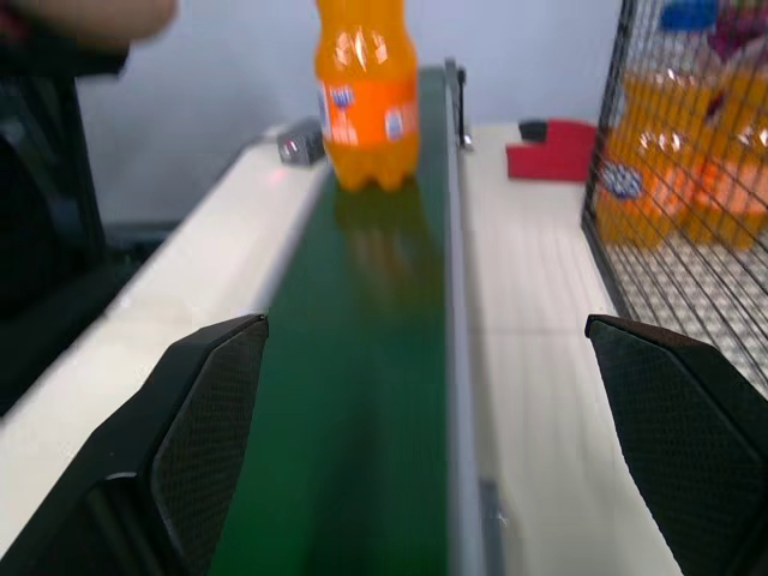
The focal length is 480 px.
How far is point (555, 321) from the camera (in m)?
0.295
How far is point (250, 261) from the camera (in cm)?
38.8
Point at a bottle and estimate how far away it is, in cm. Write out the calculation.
Pixel: (366, 103)
Edges: (321, 95), (417, 95)
Size in the image = 417 - 321 = 96 px
Real size: about 5.8 cm
Depth = focal length * real size / size in the image = 480 * 5.8 / 96 = 29.0 cm
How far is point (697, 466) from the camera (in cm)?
6.7
